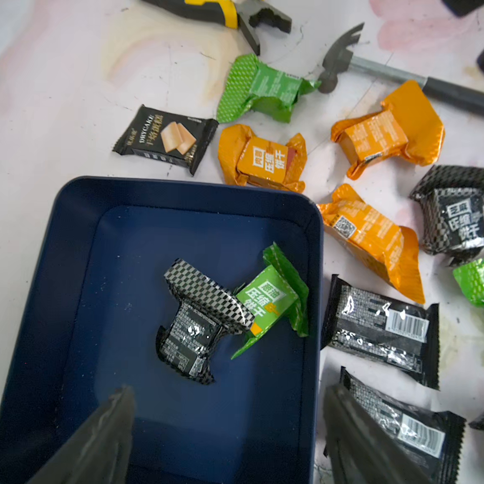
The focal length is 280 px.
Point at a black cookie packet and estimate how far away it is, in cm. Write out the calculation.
Pixel: (163, 136)
Edge pixels: (129, 126), (206, 148)
Span in pixels = √((206 − 129)² + (148 − 126)²) = 80 px
Actual span ≈ 7.4 cm
Distance = focal length × actual span ÷ span in pixels = 280 × 7.4 ÷ 80 = 25.9 cm
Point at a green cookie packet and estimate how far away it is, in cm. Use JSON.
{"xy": [274, 294], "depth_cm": 20.2}
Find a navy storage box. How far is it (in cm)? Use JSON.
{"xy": [224, 439], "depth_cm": 20.2}
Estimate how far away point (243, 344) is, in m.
0.215
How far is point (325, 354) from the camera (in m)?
0.210
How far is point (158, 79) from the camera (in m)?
0.283
